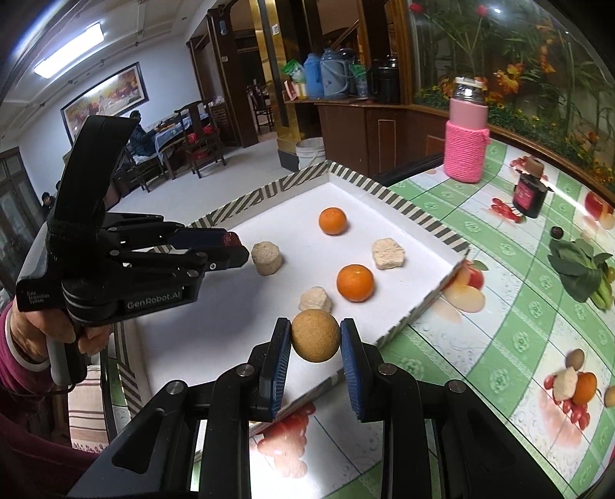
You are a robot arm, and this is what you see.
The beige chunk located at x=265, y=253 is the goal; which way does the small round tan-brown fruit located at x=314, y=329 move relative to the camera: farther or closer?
farther

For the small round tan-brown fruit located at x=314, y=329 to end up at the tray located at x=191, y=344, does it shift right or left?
left

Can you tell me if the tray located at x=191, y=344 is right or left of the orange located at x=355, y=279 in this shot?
left

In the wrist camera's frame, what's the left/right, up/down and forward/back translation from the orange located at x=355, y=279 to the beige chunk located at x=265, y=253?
81 mm to the left, then 23 mm up, then 38 mm forward

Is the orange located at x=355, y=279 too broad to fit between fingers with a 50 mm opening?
no

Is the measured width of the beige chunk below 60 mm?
yes

